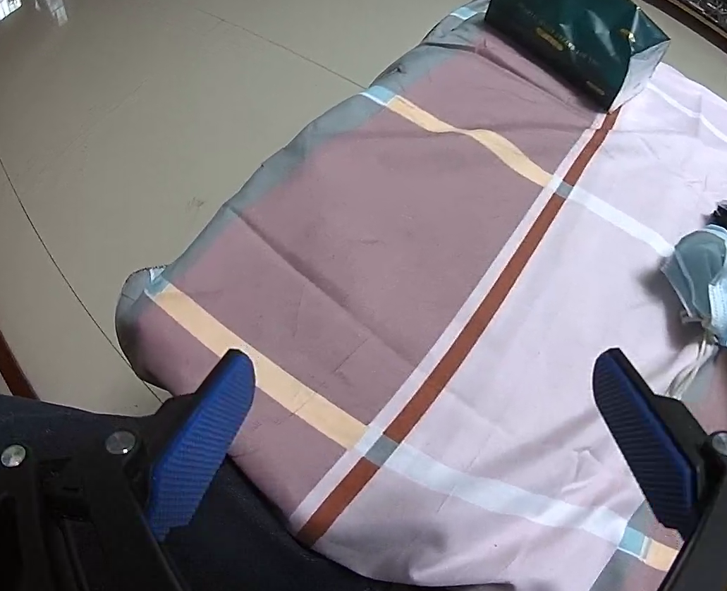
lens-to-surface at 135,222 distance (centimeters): 82.7
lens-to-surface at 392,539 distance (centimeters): 18.0
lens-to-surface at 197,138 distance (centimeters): 93.2
